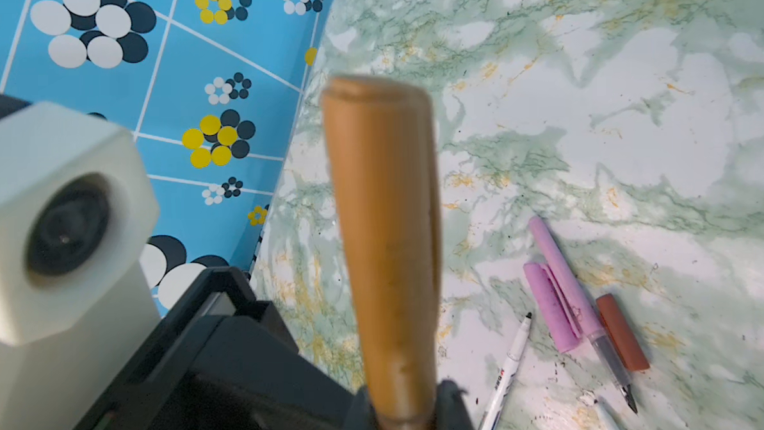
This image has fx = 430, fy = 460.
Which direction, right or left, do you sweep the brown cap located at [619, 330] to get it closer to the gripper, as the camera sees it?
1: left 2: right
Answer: 1: left
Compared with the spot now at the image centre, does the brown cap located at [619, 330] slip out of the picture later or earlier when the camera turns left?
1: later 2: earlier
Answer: 2: earlier
